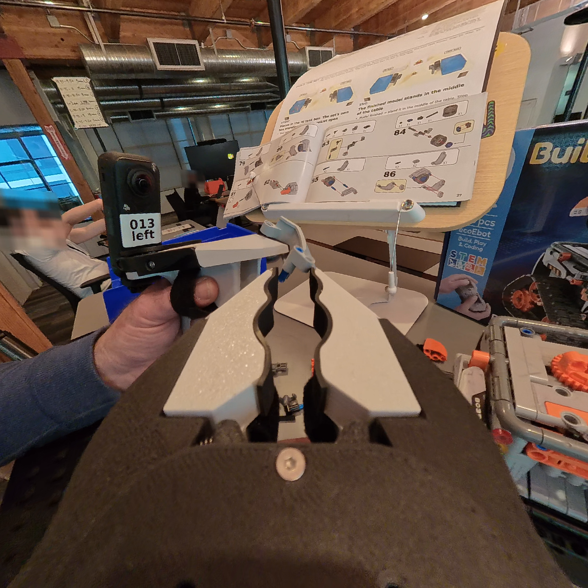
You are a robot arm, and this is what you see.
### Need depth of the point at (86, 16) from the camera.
The depth is 306.0 cm.

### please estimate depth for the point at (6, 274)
322.7 cm or so.

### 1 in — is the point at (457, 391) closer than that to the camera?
no

